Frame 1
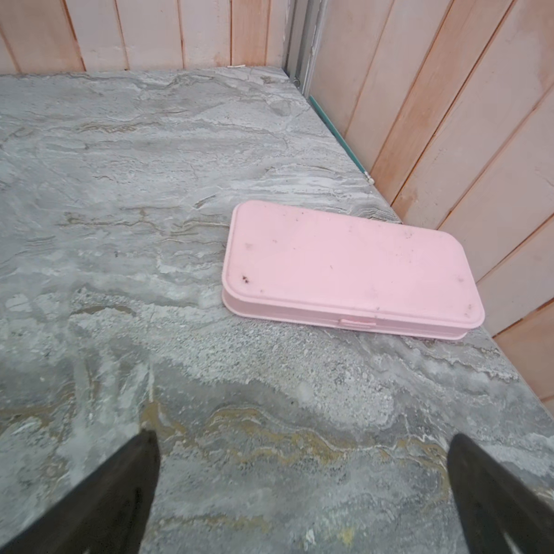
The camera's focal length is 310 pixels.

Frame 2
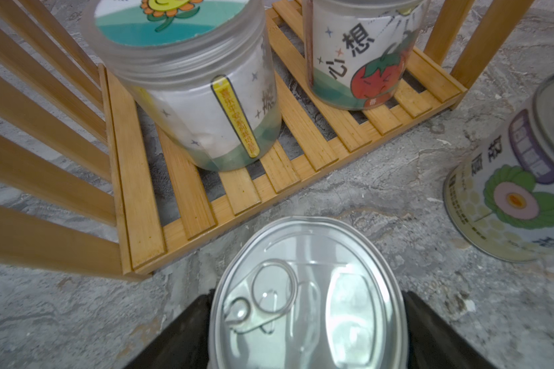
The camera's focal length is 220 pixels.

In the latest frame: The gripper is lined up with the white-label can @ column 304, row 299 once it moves 0.0 inches left and 0.3 inches up.
